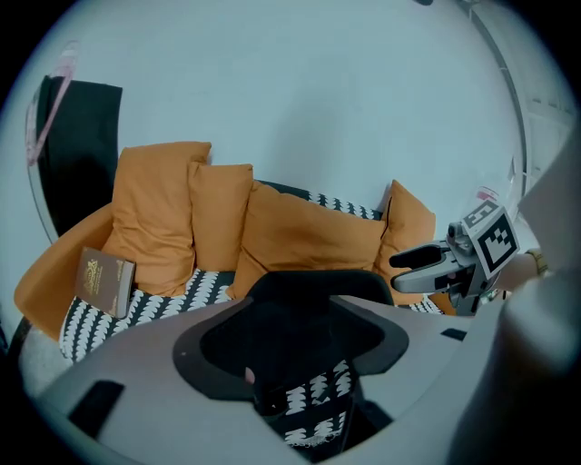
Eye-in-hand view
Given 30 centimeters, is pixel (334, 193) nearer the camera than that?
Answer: no
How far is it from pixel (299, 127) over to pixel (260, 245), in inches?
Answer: They're about 16.3 inches apart.
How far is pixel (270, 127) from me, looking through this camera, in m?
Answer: Approximately 0.395 meters.
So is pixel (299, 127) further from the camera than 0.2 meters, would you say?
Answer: yes
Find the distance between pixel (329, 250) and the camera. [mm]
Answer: About 395 millimeters.
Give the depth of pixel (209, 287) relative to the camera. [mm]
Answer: Roughly 366 millimeters from the viewpoint.
